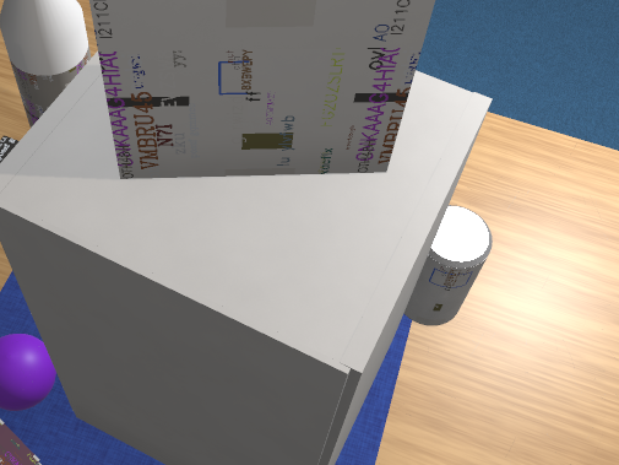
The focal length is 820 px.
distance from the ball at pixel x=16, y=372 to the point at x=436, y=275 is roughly 37.5 centimetres
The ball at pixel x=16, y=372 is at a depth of 69.0 centimetres.
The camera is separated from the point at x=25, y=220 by 44.4 centimetres.
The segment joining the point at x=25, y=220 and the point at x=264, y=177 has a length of 13.5 centimetres.
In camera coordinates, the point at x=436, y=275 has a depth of 74.1 centimetres.
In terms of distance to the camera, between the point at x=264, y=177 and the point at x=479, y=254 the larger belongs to the point at x=479, y=254.
